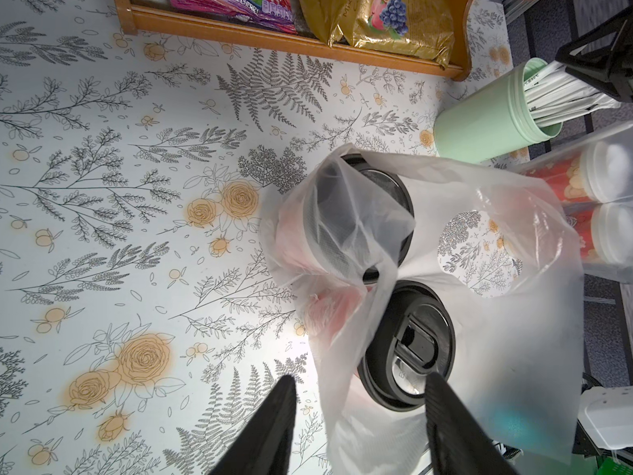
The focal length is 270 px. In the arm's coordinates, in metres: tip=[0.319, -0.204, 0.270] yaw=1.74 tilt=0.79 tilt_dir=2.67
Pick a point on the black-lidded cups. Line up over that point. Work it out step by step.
Black-lidded cups: pixel (406, 351)
Spot straight below the gripper: (243, 308)
Offset right in the picture: about 0.081 m
Offset up in the picture: about -0.015 m
Picture right, in the arm's axes = (cos(yaw), sin(yaw)) = (cos(1.74), sin(1.74)) = (-0.168, 0.986)
Picture up, in the arm's axes = (-sin(yaw), cos(yaw)) = (-0.986, -0.168)
Move = offset right * picture right + offset up * picture up = 0.081 * (-0.168, 0.986) + (-0.015) * (-0.986, -0.168) = (0.001, 0.082) m
Target = tip + move = (0.319, -0.204) + (0.001, 0.082) = (0.320, -0.122) m
Distance to move = sqrt(0.001^2 + 0.082^2) = 0.082 m
Lined up before moving (within 0.02 m)? 0.082 >= 0.02, so no
